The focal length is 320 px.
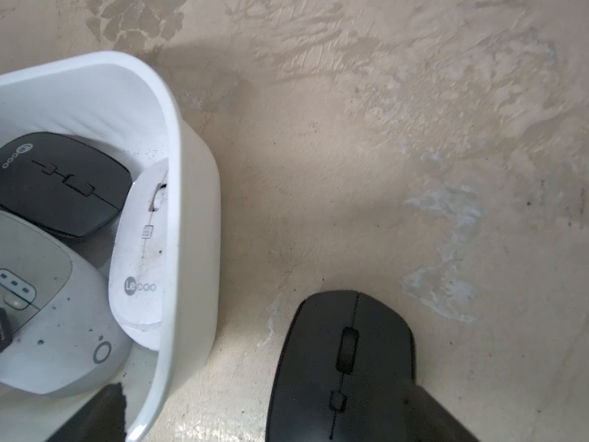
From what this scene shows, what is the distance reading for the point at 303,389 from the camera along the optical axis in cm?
14.0

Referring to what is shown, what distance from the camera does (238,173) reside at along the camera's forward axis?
0.19 meters

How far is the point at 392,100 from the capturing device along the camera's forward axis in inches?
6.90

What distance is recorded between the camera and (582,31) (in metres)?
0.16

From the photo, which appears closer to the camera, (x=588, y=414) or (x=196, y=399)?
(x=588, y=414)

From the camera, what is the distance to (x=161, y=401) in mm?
111

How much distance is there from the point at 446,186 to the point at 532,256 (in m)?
0.04

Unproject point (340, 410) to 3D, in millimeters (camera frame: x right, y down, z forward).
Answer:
(18, 73, 134)

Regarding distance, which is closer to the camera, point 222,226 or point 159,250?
point 159,250

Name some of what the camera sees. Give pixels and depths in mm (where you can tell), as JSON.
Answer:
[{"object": "loose black mouse", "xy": [338, 386], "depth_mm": 137}, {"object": "counter", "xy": [502, 140], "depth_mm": 162}, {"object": "storage box", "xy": [191, 165]}]

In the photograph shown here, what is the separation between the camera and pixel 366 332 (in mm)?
144

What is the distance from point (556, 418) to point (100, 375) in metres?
0.22

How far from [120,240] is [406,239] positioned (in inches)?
6.01

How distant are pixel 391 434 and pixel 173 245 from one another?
111 mm

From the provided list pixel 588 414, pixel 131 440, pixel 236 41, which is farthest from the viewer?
pixel 236 41

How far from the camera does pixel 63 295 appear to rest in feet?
0.51

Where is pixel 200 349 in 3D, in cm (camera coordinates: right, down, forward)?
(-4.5, 5.7, 14.6)

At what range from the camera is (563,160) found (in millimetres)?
156
